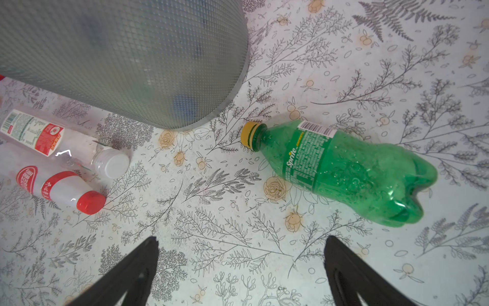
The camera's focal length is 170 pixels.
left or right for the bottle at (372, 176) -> right
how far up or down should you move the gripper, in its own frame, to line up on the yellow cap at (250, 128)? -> 0.7 inches up
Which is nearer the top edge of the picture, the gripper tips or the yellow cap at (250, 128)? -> the yellow cap at (250, 128)
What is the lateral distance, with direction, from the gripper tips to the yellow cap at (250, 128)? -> 0.5 inches to the right
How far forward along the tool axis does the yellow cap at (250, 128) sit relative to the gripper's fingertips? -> 4.9 inches
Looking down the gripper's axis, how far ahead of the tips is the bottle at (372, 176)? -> 1.7 inches
